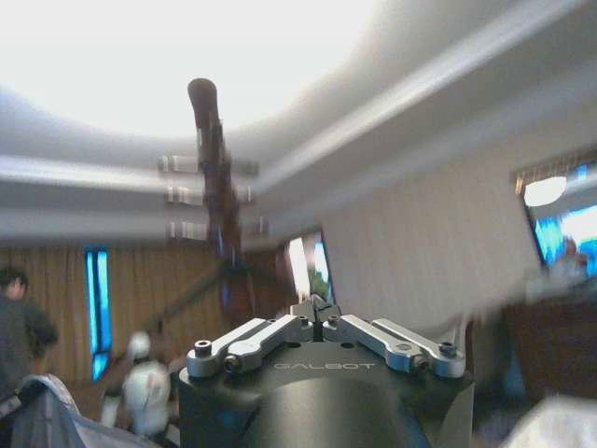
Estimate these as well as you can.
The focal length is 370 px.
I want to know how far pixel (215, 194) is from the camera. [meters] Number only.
0.906
